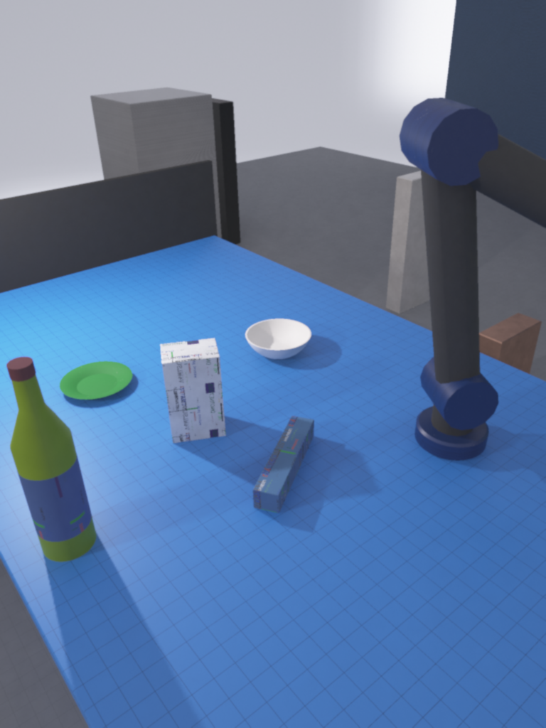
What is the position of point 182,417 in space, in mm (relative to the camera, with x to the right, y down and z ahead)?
(-156, 92, 1032)

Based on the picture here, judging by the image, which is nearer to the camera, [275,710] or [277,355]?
[275,710]

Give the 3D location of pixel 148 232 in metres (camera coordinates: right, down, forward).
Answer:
(-0.381, -0.403, 1.841)

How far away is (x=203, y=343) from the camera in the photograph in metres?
1.025

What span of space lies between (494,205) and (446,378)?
4.337m

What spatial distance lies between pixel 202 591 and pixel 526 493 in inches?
20.31

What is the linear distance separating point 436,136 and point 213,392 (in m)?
0.529

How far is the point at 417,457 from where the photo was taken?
1009 mm

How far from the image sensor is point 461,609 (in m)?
0.756

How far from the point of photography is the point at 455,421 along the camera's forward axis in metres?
0.962

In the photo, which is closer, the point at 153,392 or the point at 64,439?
the point at 64,439

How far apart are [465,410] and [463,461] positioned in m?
0.099

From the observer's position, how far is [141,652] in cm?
71.5

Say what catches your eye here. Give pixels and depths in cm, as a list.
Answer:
- plate [95,379]: 123.3 cm

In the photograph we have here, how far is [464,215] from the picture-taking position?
0.799m

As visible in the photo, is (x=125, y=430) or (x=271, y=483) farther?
(x=125, y=430)

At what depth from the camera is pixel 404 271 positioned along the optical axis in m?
3.058

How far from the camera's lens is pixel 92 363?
1267mm
